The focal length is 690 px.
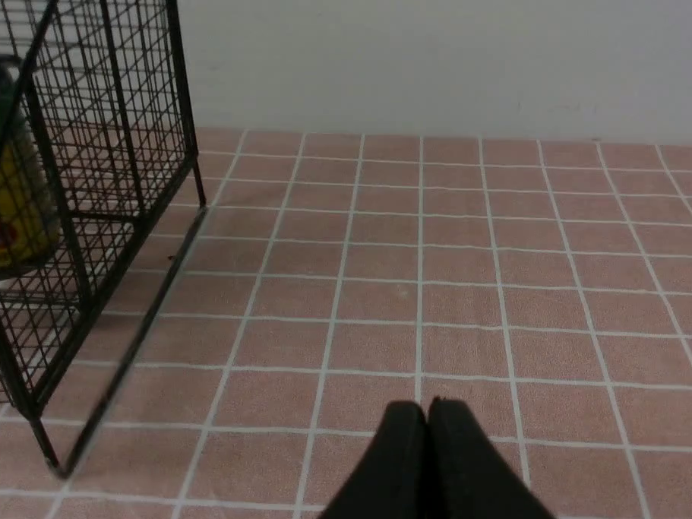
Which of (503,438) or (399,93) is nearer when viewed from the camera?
(503,438)

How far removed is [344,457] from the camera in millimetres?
350

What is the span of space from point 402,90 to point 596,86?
0.570ft

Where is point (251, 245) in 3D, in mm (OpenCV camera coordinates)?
(-68, -10, 502)

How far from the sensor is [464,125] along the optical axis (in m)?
0.642

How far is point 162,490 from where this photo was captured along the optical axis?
0.330 metres

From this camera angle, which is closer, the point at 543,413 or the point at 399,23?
the point at 543,413

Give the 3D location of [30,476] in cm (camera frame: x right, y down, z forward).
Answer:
(-14.8, 10.2, 33.4)

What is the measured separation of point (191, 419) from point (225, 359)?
0.048 m

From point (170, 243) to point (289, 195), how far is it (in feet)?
0.345

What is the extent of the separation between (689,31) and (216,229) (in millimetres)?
424

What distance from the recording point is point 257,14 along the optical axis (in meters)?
0.594

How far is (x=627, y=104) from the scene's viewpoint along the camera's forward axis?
61.3 cm

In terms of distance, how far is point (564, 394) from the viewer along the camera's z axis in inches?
14.91

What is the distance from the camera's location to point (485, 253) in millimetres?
494

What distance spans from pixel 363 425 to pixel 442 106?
0.359 m

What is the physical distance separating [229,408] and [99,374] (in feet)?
0.253

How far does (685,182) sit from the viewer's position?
0.576m

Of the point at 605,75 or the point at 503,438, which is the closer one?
the point at 503,438

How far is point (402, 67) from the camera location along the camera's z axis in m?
0.612

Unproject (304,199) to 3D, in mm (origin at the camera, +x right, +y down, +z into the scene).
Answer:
(-32, -48, 551)
